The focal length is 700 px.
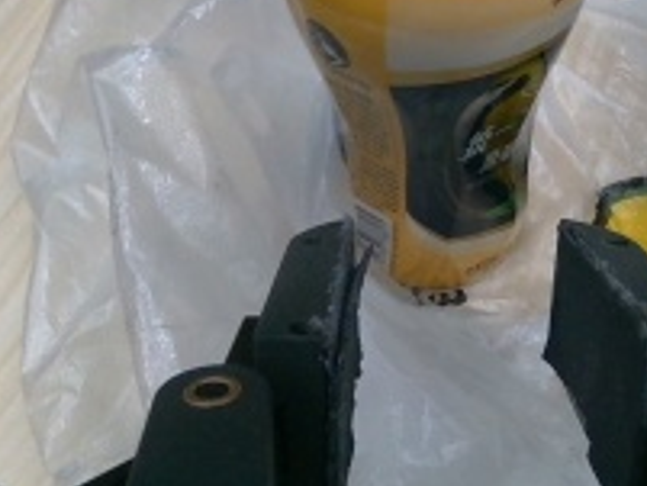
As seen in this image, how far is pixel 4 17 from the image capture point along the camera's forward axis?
11.80 inches

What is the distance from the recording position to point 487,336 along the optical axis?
0.704 ft

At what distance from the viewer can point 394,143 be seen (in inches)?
6.06

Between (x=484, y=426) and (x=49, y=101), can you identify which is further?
(x=49, y=101)

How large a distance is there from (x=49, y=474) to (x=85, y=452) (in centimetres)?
1.1

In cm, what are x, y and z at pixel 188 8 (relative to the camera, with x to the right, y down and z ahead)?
(-3.9, -6.9, 21.0)

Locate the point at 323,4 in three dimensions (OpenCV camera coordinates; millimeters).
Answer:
(0, -41, 121)

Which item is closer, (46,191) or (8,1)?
(46,191)

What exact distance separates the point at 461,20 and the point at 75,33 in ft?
0.49

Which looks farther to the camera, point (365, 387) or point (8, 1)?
point (8, 1)

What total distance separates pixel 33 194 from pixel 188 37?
7.7 centimetres

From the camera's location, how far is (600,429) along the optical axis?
0.08 m

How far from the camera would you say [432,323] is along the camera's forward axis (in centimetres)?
21.8

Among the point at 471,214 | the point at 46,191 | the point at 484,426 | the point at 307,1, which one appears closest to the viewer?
the point at 307,1

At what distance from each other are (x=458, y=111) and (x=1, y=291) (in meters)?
0.18

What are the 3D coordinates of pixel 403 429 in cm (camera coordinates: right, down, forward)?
(2.4, 5.6, 20.8)

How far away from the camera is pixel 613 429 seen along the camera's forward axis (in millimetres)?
80

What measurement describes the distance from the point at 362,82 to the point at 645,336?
0.08 m

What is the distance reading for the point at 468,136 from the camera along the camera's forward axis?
149mm

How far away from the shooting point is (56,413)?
222 millimetres

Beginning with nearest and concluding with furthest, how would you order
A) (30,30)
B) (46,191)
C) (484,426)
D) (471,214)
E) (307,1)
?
(307,1)
(471,214)
(484,426)
(46,191)
(30,30)

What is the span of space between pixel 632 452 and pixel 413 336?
14.3 centimetres

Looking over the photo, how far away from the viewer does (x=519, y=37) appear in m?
0.12
